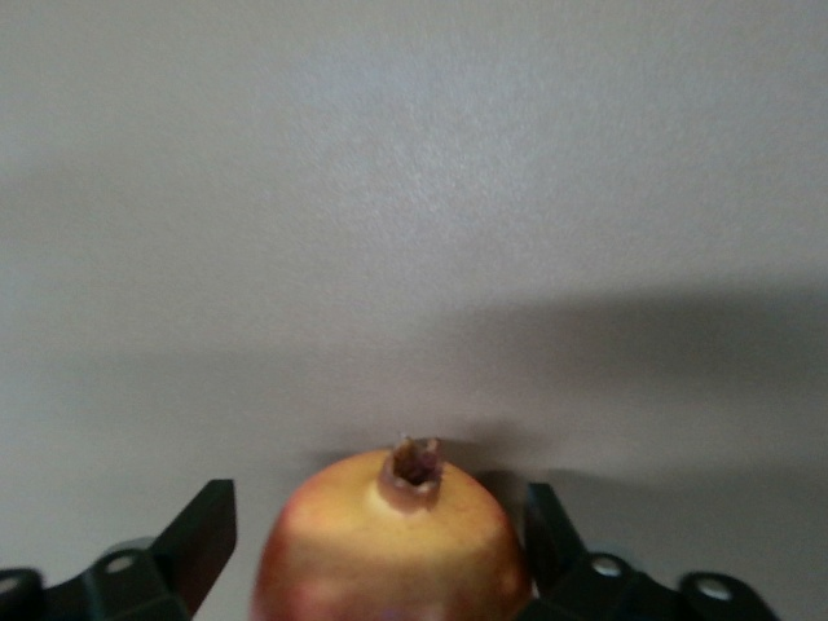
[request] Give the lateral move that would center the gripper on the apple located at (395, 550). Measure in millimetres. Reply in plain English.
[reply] Compared with the fingertips, the apple located at (395, 550) sits off to the side by 5 mm to the right.
